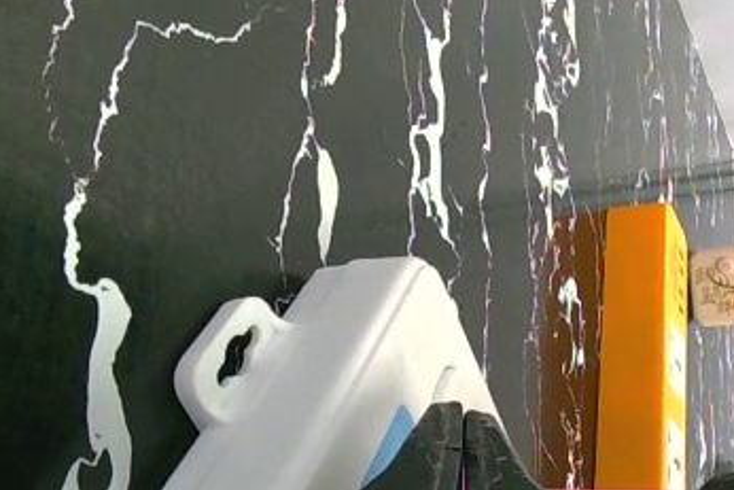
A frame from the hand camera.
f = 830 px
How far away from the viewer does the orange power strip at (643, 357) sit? 37.7 cm.
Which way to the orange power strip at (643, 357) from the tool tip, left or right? Right.
